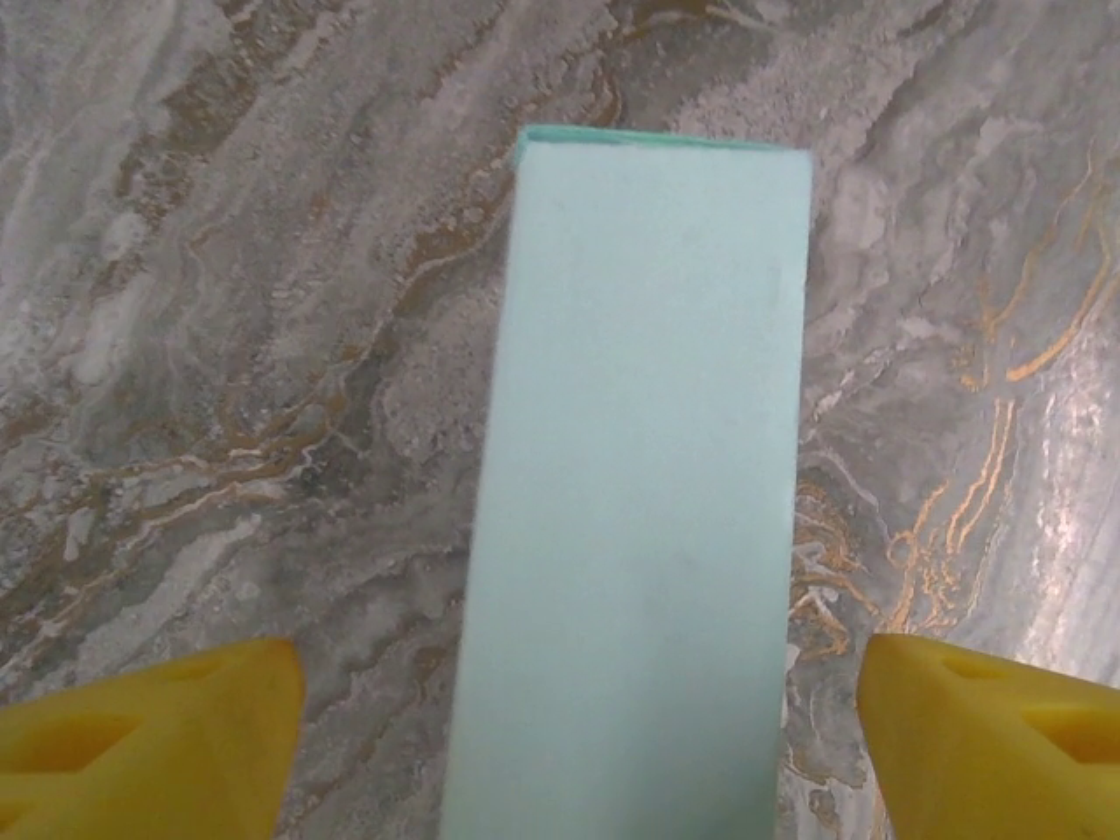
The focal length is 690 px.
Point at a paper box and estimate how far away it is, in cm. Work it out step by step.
Position in the image: (629, 489)
Opposite edges: (481, 481), (793, 504)
Size in the image = sqrt((793 - 481)^2 + (504 - 481)^2) = 313 px
Actual size ≈ 4.0 cm
Depth = focal length * actual size / size in the image = 690 * 4.0 / 313 = 8.8 cm
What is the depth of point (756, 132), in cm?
20.0
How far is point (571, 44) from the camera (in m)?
0.209
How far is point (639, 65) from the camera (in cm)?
20.6
